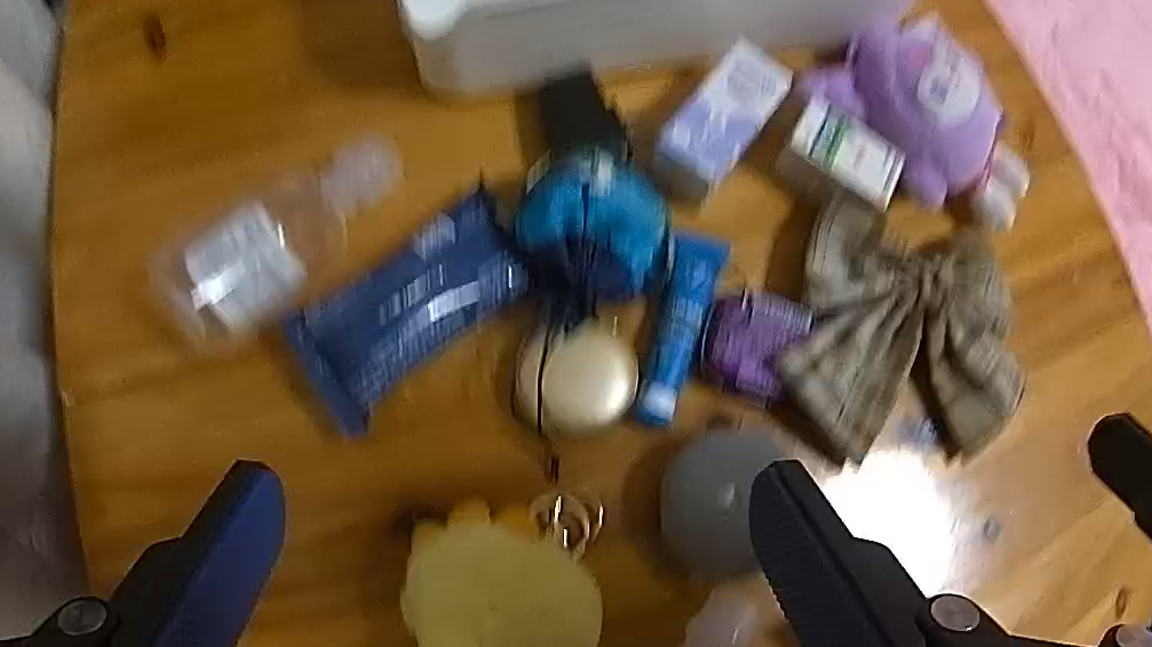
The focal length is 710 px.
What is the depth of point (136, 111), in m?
0.365
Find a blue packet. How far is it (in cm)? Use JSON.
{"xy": [460, 270], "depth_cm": 31.3}
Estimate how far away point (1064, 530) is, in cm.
29.2
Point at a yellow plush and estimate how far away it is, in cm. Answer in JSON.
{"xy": [505, 616], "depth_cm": 24.1}
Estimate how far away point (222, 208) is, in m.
0.344
